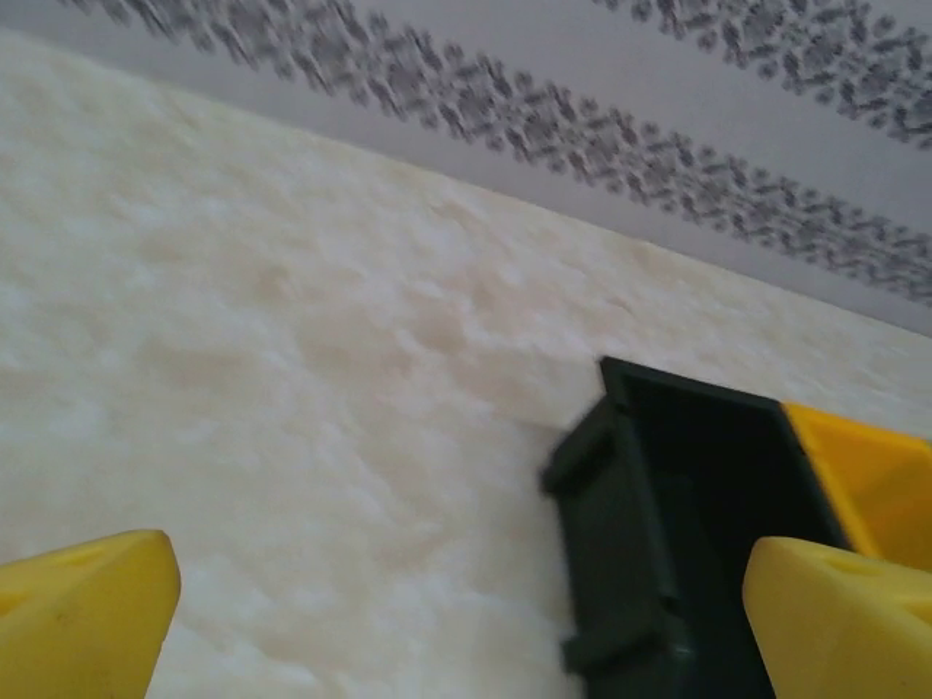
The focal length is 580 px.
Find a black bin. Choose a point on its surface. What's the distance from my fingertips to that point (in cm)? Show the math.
Where the fingertips would meet: at (461, 563), depth ≈ 9.4 cm
Black bin: at (680, 469), depth ≈ 35.9 cm
Ahead = object depth - fingertip depth = 35.9 - 9.4 = 26.5 cm
Right of the fingertips ≈ 14.0 cm
Down from the fingertips ≈ 3.8 cm
Distance = √(ahead² + right² + down²) = √(26.5² + 14.0² + 3.8²) = 30.2 cm
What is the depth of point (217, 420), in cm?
27.9
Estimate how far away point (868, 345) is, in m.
0.599
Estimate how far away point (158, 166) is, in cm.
38.3
